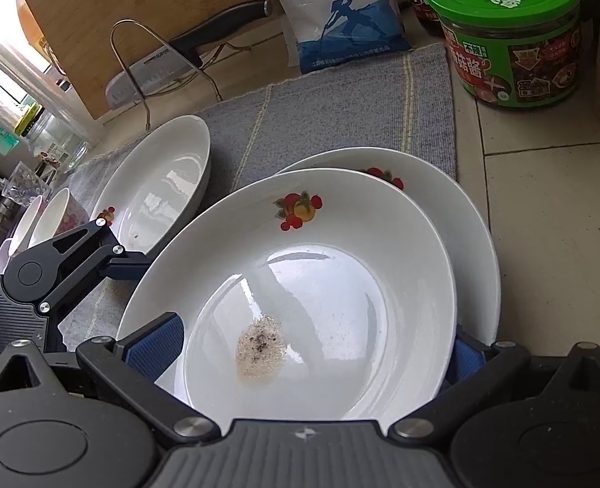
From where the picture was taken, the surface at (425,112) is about 23.6 cm away.
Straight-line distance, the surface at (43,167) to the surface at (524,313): 82.0 cm.
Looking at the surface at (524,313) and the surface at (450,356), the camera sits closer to the surface at (450,356).
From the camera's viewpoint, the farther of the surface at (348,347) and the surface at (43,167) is the surface at (43,167).
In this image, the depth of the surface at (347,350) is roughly 15.1 cm.
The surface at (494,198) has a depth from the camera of 18.5 cm.
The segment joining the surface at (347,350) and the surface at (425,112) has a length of 17.3 cm.
